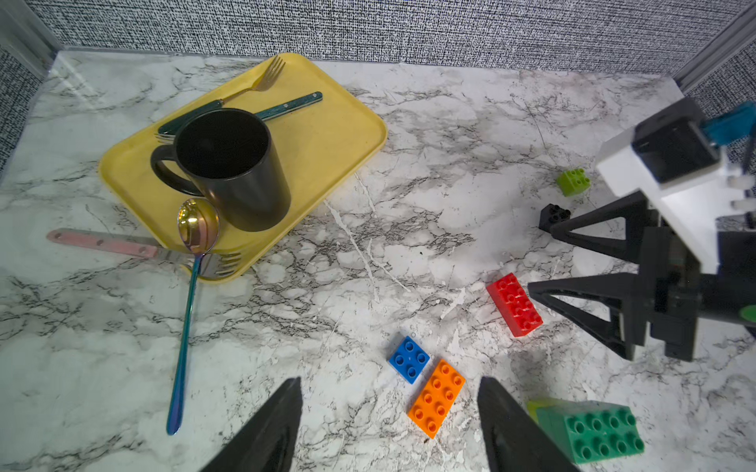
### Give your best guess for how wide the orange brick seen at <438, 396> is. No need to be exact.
0.03 m

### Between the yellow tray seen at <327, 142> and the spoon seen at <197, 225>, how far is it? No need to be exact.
0.18 m

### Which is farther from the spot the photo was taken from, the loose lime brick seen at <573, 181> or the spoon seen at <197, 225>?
the loose lime brick

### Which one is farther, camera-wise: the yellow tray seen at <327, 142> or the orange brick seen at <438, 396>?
the yellow tray

